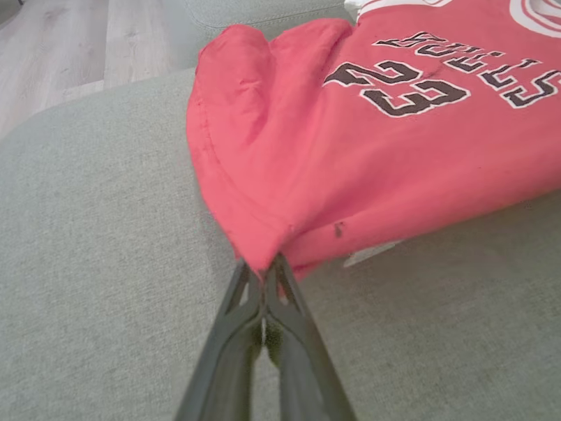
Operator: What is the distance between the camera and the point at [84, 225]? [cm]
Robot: 22.7
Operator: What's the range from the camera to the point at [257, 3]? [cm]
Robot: 51.1
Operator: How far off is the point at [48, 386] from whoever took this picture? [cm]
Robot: 16.7
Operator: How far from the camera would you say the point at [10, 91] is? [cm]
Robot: 103.5
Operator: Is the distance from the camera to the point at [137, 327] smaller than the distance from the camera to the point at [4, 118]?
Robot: yes
